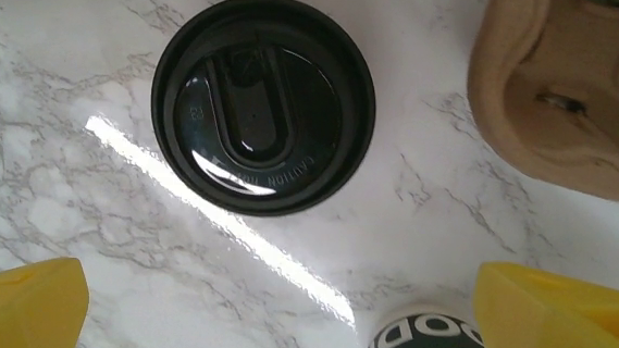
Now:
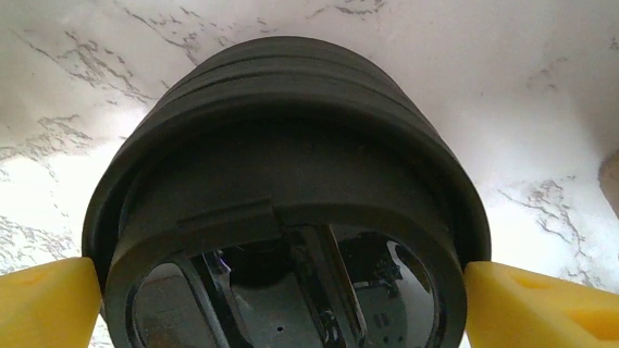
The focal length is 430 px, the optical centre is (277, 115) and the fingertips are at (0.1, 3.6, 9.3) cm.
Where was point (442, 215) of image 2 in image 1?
[343, 72]
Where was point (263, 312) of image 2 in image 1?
[246, 104]
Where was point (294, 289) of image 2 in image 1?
[262, 90]
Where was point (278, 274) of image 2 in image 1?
[255, 81]
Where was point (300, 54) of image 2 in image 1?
out of view
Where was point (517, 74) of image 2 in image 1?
[422, 20]
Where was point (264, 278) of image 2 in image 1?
[248, 82]
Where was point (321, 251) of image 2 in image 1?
[275, 60]
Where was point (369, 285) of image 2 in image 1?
[301, 90]
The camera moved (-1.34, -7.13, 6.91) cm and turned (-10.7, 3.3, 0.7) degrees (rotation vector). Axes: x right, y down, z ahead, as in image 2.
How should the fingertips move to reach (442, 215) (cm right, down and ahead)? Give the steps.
Match in image 1: (343, 72)
Lens distortion: small
Without the rotation = (343, 72) rotated by (10.7, -3.3, -0.7) degrees = (319, -12)
Parallax in y = -12 − 215 = -227 px
Pixels from centre = -12 − 115 = -127 px
Depth = (focal length × move down − pixels from centre × move ahead) / parallax = (430 × (-7.13) − (-127) × 6.91) / (-227) = (-3065.9 − (-877.57)) / (-227) = -2188.33 / (-227) = 9.6 cm
Right of the camera = (x − centre x) × depth / focal length = (442 − 277) × 9.6 / 430 = 3.7 cm
Down from the camera = (y − centre y) × depth / focal length = (215 − 115) × 9.6 / 430 = 2.2 cm
From the fingertips = (right, down, depth) − fingertips = (3.7, 2.2, 9.6) − (0.1, 3.6, 9.3) = (3.6, -1.4, 0.3) cm
Between the fingers? maybe
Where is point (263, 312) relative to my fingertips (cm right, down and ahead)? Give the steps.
Match in image 1: (246, 104)
Lens distortion: small
Without the rotation = (246, 104) rotated by (10.7, -3.3, -0.7) degrees = (219, 23)
Parallax in y = 23 − 312 = -289 px
Pixels from centre = 23 − 115 = -92 px
Depth = (focal length × move down − pixels from centre × move ahead) / parallax = (430 × (-7.13) − (-92) × 6.91) / (-289) = (-3065.9 − (-635.72)) / (-289) = -2430.18 / (-289) = 8.4 cm
Right of the camera = (x − centre x) × depth / focal length = (263 − 277) × 8.4 / 430 = -0.3 cm
Down from the camera = (y − centre y) × depth / focal length = (312 − 115) × 8.4 / 430 = 3.8 cm
From the fingertips = (right, down, depth) − fingertips = (-0.3, 3.8, 8.4) − (0.1, 3.6, 9.3) = (-0.4, 0.2, -0.9) cm
Between the fingers? yes
